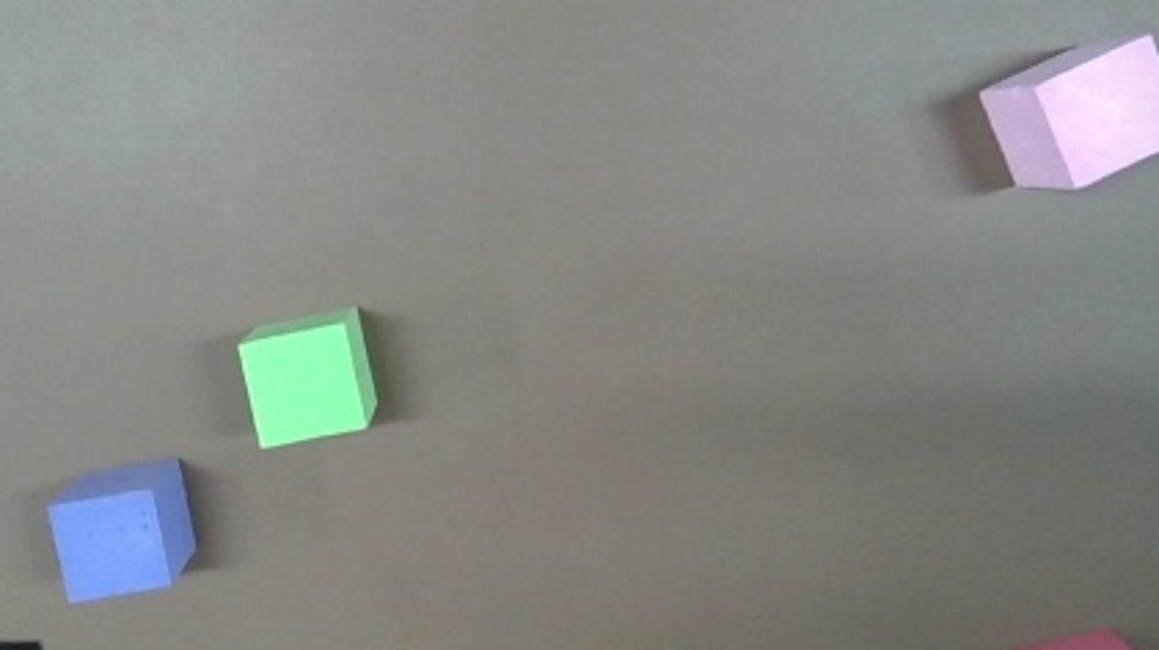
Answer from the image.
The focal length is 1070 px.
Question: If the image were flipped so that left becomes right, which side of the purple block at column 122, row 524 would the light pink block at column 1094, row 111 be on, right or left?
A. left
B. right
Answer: A

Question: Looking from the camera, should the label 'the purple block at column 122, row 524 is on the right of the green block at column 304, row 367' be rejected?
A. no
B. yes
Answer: B

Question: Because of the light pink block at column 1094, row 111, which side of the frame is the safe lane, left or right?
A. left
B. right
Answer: A

